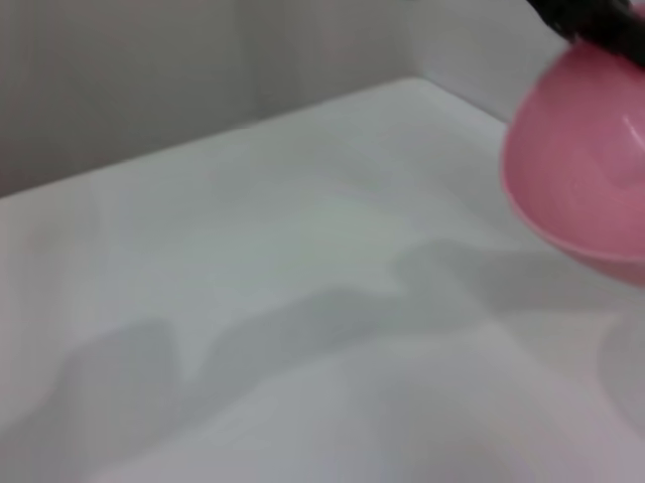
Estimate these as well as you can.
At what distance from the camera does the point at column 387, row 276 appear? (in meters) Around 0.479 meters.
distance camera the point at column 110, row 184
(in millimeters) Around 673 millimeters.
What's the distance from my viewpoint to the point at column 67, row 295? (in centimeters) Around 51.8 centimeters.
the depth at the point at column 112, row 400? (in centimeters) Around 41.2 centimeters.
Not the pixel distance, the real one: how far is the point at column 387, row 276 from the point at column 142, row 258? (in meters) Around 0.224 meters.
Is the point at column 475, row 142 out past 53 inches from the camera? No.
